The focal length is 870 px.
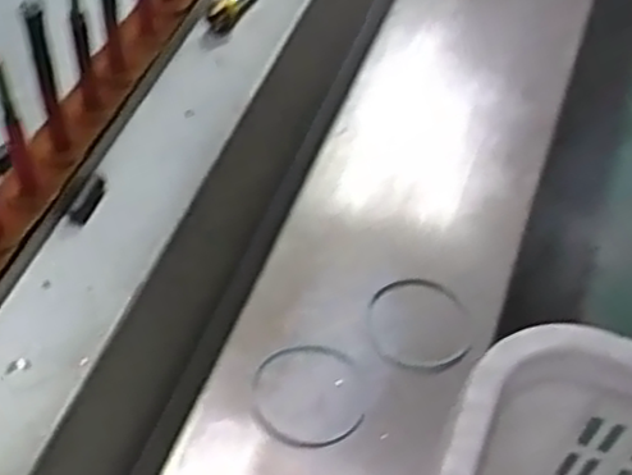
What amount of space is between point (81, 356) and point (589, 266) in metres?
1.131

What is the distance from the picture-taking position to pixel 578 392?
2.315 ft

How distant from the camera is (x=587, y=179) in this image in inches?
60.70

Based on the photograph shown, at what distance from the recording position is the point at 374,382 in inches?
32.00

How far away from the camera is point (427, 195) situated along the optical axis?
0.943 m

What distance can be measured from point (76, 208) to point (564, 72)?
0.598 m

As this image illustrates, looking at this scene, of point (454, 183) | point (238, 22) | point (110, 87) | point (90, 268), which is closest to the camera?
point (90, 268)

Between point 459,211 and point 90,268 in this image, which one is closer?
point 90,268

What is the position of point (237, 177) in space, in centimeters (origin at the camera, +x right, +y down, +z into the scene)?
(-7.5, -5.6, 83.4)

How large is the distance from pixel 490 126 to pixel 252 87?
1.031ft

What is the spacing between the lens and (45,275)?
2.149ft

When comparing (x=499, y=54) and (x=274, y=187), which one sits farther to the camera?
(x=499, y=54)

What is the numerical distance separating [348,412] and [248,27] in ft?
1.237

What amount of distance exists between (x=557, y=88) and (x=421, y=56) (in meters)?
0.157

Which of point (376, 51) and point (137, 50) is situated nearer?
point (137, 50)

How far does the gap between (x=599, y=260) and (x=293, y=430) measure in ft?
2.993

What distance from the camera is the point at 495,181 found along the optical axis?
950mm

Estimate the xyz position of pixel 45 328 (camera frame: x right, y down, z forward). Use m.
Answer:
(-0.199, 0.067, 0.629)

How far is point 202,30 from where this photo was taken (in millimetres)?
834

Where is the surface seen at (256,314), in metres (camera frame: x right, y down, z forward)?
(-0.060, 0.077, 0.861)

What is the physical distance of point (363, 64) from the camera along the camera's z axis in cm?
107.5

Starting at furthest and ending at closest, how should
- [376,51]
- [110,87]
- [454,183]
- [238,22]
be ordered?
1. [376,51]
2. [454,183]
3. [238,22]
4. [110,87]

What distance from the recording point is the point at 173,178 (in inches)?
28.80
